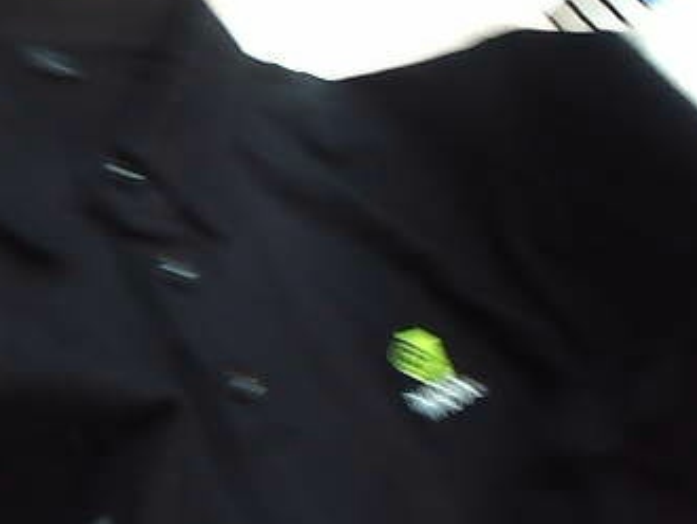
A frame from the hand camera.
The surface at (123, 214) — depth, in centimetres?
31.6
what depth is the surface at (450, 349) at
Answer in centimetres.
38.5
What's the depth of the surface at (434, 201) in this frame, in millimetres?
414
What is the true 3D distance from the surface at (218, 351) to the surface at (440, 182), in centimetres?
15.1
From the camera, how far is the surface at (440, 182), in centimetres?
41.8
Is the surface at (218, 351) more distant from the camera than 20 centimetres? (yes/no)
Yes.
